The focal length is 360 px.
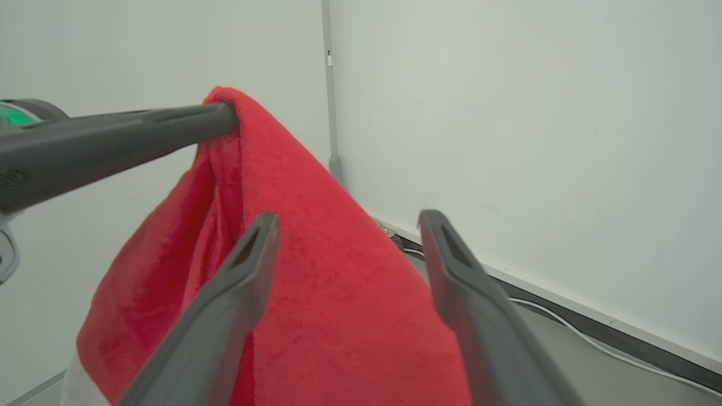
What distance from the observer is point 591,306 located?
1.991 feet

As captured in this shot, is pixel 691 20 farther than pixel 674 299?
No

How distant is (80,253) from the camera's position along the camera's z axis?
0.49 meters

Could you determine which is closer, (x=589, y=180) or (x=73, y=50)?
(x=73, y=50)

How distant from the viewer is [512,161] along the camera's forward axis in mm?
597

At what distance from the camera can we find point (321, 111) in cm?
74.5

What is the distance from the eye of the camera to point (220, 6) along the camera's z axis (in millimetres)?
534

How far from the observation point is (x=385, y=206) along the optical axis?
2.691 feet

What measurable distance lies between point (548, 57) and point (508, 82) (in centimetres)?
6.3

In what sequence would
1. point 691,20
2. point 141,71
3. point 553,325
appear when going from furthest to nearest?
point 553,325 > point 141,71 > point 691,20

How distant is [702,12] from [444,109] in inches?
13.31

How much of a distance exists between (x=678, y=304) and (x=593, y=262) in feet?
0.38

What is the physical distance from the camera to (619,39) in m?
0.45

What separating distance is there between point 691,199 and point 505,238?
0.857ft

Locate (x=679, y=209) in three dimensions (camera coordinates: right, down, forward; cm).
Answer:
(41.2, 0.9, 47.8)

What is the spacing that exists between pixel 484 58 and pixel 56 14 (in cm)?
59.0

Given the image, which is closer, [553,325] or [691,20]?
[691,20]

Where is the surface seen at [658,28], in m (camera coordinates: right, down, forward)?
(0.346, -0.203, 0.417)

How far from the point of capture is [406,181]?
2.469 feet

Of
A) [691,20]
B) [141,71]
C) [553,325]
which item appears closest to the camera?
[691,20]

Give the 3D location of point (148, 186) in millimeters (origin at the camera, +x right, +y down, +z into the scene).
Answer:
(-328, -25, 528)

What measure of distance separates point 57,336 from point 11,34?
42.5 centimetres

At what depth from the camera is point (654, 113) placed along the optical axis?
17.89 inches
